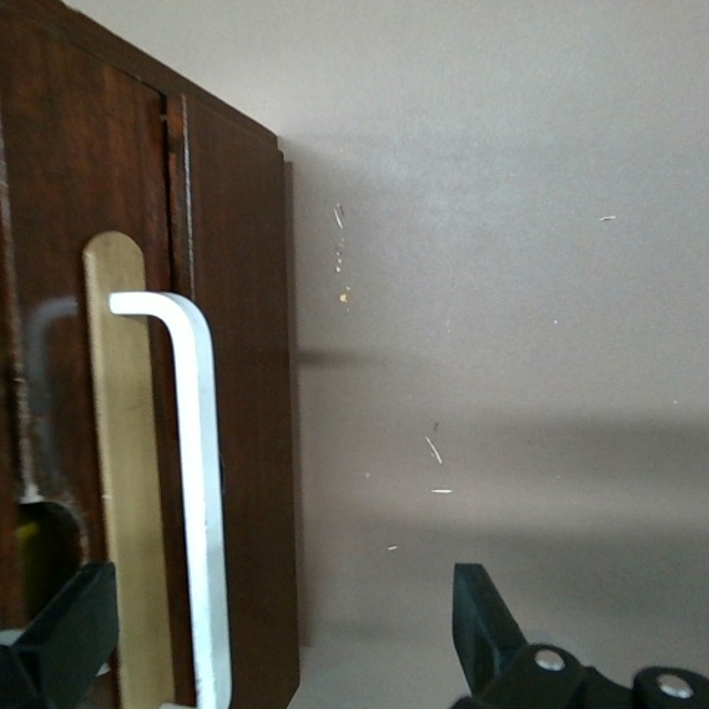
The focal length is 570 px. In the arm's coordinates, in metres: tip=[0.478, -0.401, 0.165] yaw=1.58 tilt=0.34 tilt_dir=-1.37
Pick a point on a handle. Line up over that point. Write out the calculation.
Handle: at (180, 316)
Where the gripper would land: (405, 425)
Error right in the picture: about -0.041 m
Error up in the picture: about 0.073 m
Picture right, in the arm's axes = (cos(yaw), sin(yaw)) = (cos(1.58), sin(1.58)) = (-0.009, 1.000)
Picture up, in the arm's axes = (-sin(yaw), cos(yaw)) = (-1.000, -0.009)
Move = error right * picture right + error up * picture up = -0.041 * (-0.009, 1.000) + 0.073 * (-1.000, -0.009) = (-0.073, -0.042) m
Goal = tip + move = (0.478, -0.401) + (-0.073, -0.042) = (0.405, -0.443) m
Length of the move = sqrt((-0.073)^2 + (-0.042)^2) = 0.084 m
Lined up before moving (within 0.02 m)? 0.084 >= 0.02, so no
